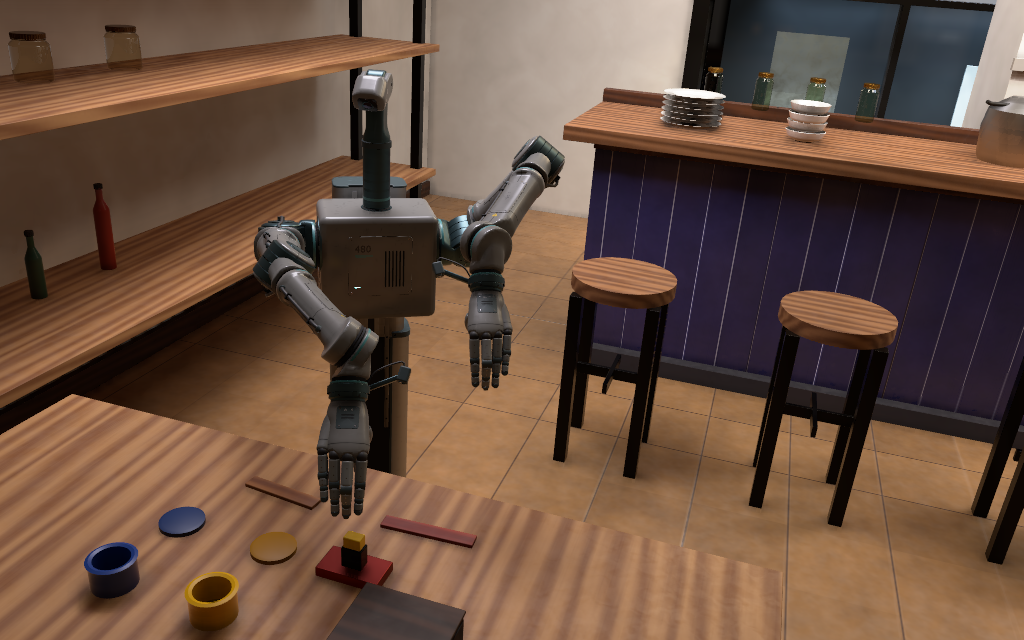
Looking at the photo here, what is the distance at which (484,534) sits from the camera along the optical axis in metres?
1.469

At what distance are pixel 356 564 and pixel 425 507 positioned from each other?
0.729 ft

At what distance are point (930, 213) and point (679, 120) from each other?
104.7 cm

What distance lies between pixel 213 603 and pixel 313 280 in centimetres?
55.3

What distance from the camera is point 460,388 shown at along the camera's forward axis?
350.4 centimetres

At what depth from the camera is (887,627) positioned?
237.3cm

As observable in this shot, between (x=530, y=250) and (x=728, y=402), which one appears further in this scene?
(x=530, y=250)

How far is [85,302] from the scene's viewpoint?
263.4 centimetres

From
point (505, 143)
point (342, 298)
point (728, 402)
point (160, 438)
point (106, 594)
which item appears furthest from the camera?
point (505, 143)

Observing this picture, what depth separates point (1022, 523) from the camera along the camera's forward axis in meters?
2.883

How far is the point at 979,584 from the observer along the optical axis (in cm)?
257.1

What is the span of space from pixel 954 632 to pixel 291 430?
2.262 meters

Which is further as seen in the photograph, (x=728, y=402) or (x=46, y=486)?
(x=728, y=402)

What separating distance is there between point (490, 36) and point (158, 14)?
2795mm

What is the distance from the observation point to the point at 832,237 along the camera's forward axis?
3333mm

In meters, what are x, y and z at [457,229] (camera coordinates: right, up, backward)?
(-0.125, 0.207, -1.912)

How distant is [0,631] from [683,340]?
2.926 m

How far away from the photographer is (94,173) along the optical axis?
313.7 cm

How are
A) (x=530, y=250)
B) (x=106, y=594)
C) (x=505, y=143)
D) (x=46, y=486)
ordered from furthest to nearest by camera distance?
1. (x=505, y=143)
2. (x=530, y=250)
3. (x=46, y=486)
4. (x=106, y=594)

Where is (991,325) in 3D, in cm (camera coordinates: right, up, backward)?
(187.9, -2.2, -326.8)

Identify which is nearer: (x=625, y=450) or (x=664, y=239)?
(x=625, y=450)

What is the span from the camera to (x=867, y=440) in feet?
10.938

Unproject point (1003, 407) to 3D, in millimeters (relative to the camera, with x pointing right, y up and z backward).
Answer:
(1985, -353, -3367)
